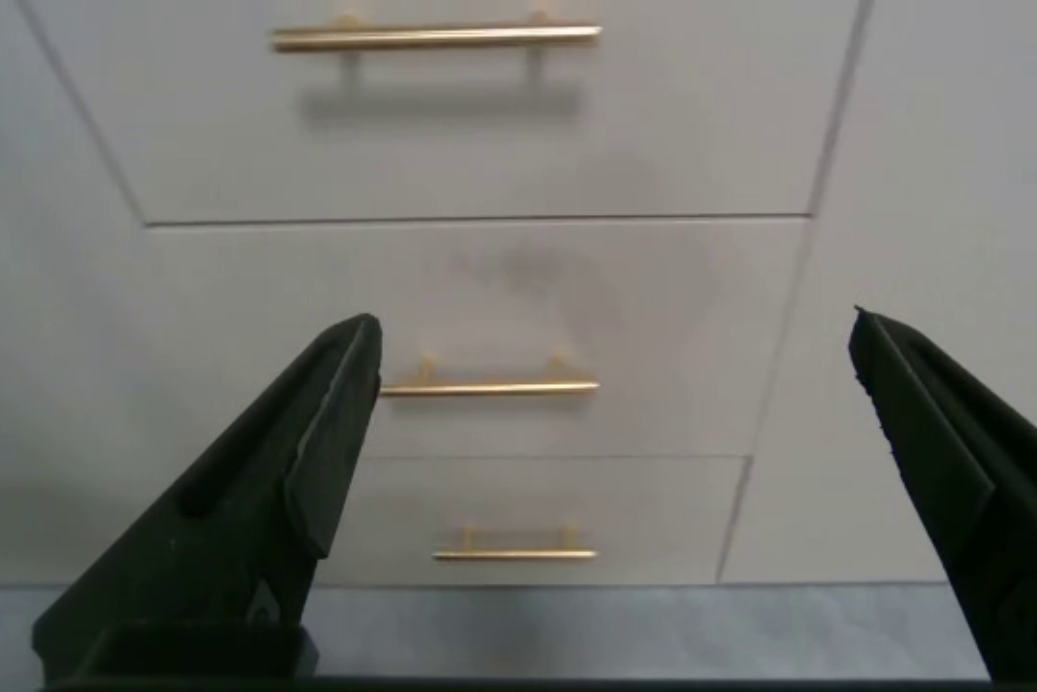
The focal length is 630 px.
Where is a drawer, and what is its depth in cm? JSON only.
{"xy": [663, 122], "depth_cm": 32.3}
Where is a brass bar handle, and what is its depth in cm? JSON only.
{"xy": [348, 37], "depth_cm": 26.6}
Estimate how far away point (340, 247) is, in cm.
37.4
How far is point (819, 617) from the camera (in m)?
0.704
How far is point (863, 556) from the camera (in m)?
0.669
